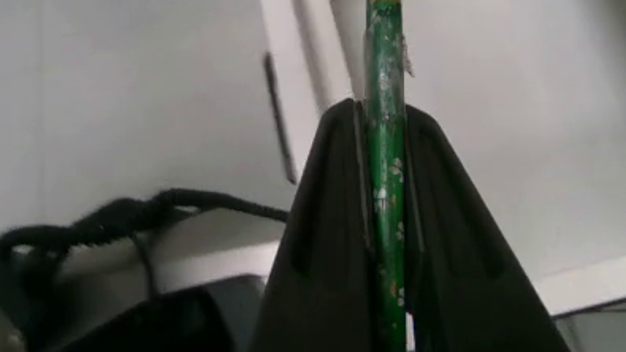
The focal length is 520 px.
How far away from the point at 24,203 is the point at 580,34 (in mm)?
899

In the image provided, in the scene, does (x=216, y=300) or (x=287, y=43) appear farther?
(x=216, y=300)

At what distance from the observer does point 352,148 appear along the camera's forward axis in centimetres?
10.9

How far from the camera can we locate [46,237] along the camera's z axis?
0.586 meters

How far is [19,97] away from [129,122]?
0.794 ft

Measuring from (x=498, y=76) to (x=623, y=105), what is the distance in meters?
0.097

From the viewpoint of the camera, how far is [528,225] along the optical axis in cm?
38.1

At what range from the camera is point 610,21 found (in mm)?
410

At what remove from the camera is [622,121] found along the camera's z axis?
0.388 meters

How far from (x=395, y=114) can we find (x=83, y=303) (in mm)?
564

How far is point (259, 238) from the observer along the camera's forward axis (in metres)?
0.582

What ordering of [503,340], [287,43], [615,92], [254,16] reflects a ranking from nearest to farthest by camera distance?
[503,340]
[287,43]
[615,92]
[254,16]

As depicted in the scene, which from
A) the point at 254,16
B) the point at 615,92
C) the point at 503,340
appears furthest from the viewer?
the point at 254,16

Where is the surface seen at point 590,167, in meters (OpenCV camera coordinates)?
(0.210, -0.007, 0.383)

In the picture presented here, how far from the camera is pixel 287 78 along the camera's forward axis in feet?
0.840

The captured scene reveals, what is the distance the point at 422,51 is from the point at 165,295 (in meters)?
0.366

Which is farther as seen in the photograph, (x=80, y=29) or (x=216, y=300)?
(x=80, y=29)

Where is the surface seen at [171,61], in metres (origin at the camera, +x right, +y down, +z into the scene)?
(-0.251, -0.207, 0.929)

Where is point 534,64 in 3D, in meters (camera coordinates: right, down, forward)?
(0.183, -0.092, 0.414)

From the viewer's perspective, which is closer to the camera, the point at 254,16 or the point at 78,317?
the point at 78,317

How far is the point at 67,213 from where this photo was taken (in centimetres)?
90.3

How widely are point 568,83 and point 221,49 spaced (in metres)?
0.642

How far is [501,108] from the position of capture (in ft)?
1.343
